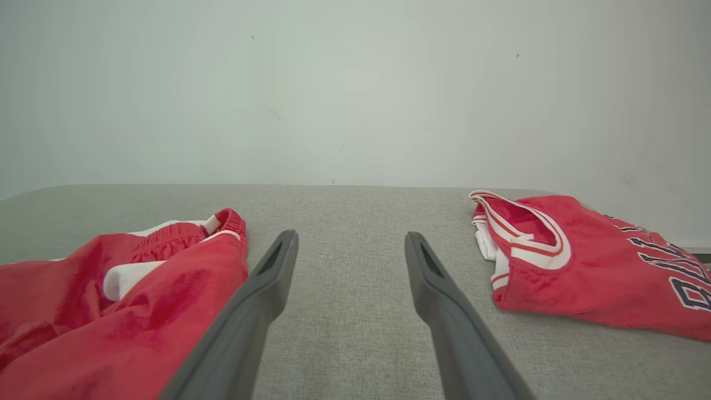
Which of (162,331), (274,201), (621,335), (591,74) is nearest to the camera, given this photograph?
(162,331)

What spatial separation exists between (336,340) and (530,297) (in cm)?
14.2

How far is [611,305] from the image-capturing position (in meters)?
0.19

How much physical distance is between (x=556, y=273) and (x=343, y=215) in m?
0.22

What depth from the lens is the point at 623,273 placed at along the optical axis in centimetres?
21.2

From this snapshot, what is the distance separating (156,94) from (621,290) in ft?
2.69

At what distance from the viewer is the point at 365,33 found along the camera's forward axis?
0.51 meters

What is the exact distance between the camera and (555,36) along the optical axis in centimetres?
50.2

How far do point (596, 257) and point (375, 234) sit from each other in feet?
0.66

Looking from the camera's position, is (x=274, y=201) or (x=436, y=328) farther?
(x=274, y=201)

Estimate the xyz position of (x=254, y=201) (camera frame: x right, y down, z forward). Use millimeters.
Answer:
(-140, 3, 380)

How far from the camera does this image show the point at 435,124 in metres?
0.59

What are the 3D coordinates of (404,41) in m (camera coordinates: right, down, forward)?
(0.094, -0.301, 0.516)

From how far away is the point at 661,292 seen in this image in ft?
0.65

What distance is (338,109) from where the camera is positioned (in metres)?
0.58

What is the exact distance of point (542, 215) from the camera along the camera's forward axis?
0.916 ft

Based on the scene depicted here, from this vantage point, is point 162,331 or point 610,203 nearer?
point 162,331

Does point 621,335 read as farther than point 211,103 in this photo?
No

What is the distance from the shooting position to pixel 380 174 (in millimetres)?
649

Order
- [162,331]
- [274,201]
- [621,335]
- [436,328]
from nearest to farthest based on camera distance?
[436,328]
[162,331]
[621,335]
[274,201]

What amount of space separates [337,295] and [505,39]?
562 millimetres

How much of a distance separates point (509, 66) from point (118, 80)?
2.745ft

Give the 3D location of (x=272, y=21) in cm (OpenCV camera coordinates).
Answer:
(-15.8, -34.2, 51.7)
